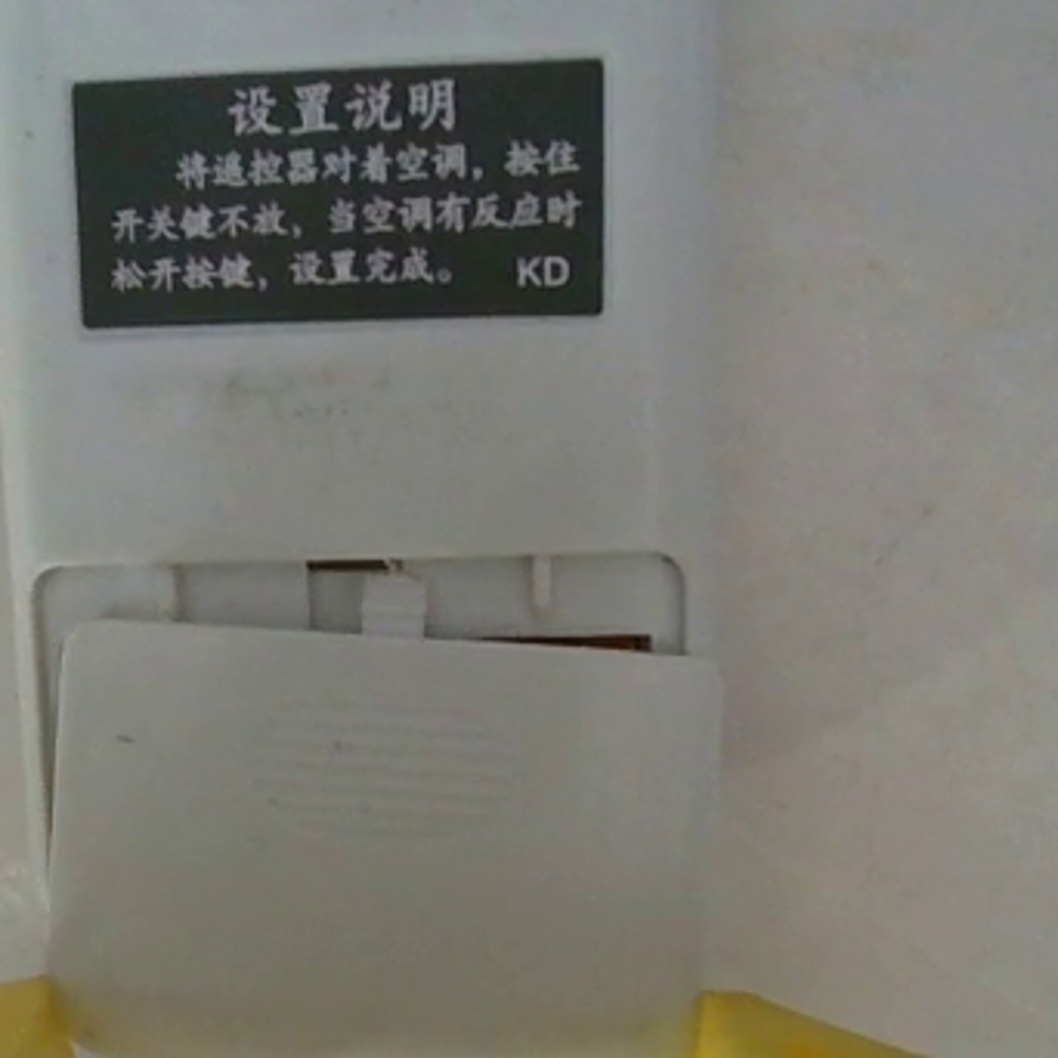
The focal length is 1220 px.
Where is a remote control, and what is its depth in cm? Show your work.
Position in the image: (341, 450)
Edge pixels: (9, 492), (708, 486)
Size in pixels = √((708 - 9)² + (492 - 486)²) = 699 px
Physical size ≈ 5.1 cm
Distance from the camera = focal length · physical size / size in pixels = 1220 · 5.1 / 699 = 8.9 cm
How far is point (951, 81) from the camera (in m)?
0.097
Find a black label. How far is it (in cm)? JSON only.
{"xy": [338, 193], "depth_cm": 8.4}
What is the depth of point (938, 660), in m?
0.105
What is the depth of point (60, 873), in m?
0.089
